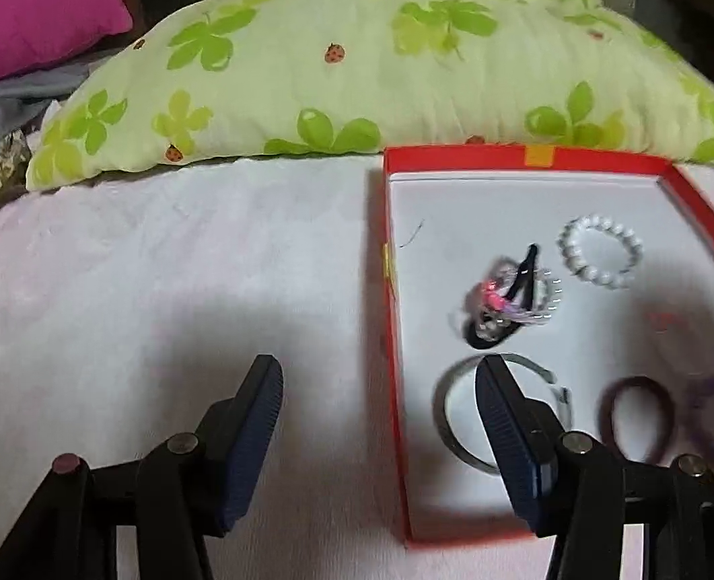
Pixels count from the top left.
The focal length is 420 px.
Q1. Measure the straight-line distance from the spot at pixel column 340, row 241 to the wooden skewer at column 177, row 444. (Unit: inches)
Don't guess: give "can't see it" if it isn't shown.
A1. can't see it

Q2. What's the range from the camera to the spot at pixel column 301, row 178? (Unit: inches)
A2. Close to 13.2 inches.

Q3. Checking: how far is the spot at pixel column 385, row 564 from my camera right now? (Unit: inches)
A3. The spot at pixel column 385, row 564 sits about 5.7 inches away.

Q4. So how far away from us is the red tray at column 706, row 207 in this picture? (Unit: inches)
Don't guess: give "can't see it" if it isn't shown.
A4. It's roughly 9.5 inches from the lens.

